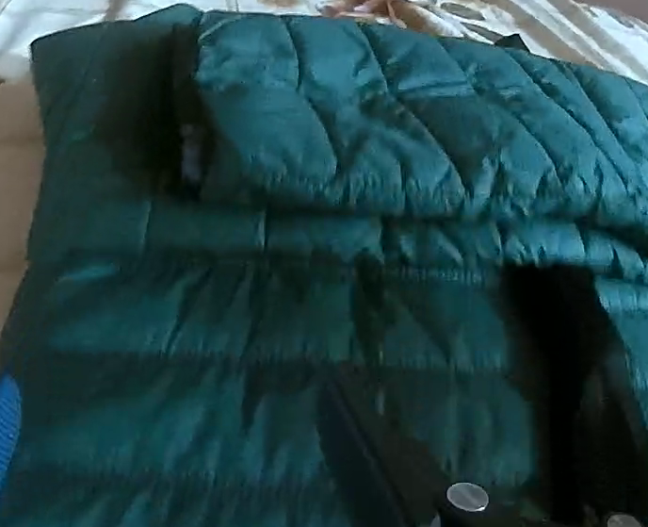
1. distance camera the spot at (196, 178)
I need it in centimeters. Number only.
21
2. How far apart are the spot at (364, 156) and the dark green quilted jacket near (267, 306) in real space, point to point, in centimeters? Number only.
7
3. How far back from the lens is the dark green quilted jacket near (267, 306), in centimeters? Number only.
21
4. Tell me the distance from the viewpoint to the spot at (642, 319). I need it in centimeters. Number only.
26
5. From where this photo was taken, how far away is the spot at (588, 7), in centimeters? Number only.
73
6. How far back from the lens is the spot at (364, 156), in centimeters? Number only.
21
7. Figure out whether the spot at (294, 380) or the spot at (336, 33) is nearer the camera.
spot at (294, 380)
